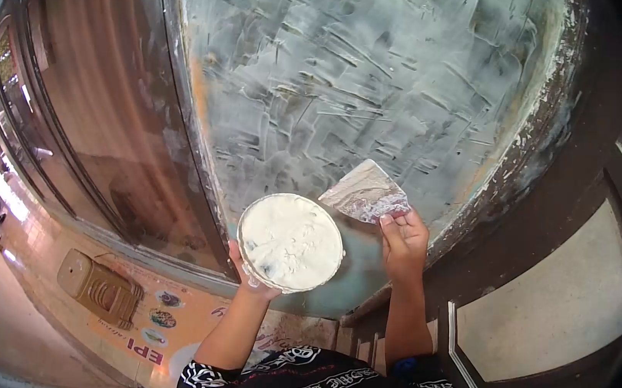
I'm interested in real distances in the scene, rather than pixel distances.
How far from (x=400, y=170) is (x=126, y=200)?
157.4 cm

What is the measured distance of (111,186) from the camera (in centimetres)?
111.0

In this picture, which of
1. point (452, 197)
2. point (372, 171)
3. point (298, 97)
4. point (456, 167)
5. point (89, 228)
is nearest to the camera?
point (372, 171)

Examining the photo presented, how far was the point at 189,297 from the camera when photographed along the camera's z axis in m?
1.43

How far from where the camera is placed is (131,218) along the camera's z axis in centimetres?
132.4

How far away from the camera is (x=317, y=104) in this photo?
343 mm

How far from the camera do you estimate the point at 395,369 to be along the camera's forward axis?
12.77 inches

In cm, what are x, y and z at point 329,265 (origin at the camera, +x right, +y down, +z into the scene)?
(2.7, 10.1, 32.6)

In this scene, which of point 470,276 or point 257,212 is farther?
point 470,276

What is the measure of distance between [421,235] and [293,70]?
300 mm

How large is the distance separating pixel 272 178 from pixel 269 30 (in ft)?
0.97

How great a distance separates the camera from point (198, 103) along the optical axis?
359mm

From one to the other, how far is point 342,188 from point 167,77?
35.7 cm

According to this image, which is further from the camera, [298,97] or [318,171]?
[318,171]

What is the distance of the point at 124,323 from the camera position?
1.02 meters

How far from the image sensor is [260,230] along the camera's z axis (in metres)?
0.33

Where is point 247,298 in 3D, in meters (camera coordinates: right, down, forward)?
(-0.100, 0.169, 0.343)

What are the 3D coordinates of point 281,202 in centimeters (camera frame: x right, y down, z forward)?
(-4.5, 1.4, 36.5)

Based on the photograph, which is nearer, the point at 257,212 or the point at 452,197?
the point at 257,212

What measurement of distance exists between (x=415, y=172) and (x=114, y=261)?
2103 millimetres

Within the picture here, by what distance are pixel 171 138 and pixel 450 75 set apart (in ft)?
1.77

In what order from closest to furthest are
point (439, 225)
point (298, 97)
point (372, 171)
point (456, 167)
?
point (372, 171) < point (298, 97) < point (456, 167) < point (439, 225)

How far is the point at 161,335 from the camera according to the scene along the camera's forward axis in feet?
3.79
